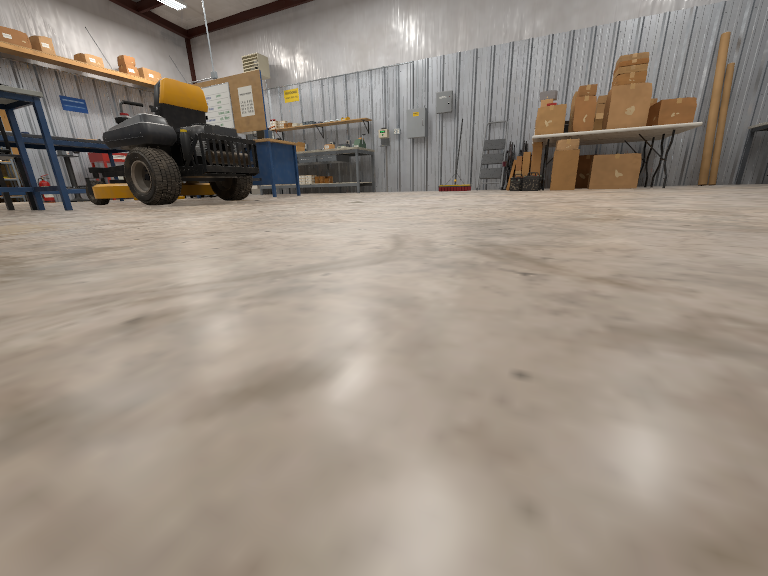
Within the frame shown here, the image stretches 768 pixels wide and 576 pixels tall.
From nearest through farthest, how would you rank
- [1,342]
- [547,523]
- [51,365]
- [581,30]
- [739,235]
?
[547,523], [51,365], [1,342], [739,235], [581,30]

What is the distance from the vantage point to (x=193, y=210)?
7.299ft

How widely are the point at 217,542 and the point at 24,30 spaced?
9.852 metres

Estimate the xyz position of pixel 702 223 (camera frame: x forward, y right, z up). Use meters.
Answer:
(0.893, 0.865, 0.175)

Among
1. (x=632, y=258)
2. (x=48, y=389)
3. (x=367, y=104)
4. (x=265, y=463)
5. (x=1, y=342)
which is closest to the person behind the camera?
(x=265, y=463)

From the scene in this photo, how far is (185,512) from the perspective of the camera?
5.07 inches

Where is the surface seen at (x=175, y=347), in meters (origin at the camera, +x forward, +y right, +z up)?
(0.266, -0.169, -0.048)

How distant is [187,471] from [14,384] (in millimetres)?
176

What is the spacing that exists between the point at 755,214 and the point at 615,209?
0.406 metres

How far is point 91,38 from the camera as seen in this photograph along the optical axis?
6.783 meters

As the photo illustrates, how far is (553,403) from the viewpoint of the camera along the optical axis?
18.6cm

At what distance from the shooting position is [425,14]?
614.2 centimetres

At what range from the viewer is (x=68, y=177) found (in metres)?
6.602

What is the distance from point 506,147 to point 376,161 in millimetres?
2749

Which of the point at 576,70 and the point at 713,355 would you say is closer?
the point at 713,355

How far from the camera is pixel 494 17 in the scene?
18.770 ft

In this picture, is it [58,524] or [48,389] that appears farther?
[48,389]

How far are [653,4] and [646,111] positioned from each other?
92.32 inches

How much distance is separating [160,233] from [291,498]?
1127mm

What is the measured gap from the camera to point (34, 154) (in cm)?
614.7

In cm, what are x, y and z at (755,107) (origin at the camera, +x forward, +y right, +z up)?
(470.1, 531.4, 258.2)

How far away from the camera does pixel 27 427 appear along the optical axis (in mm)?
179

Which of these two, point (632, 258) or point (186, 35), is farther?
point (186, 35)
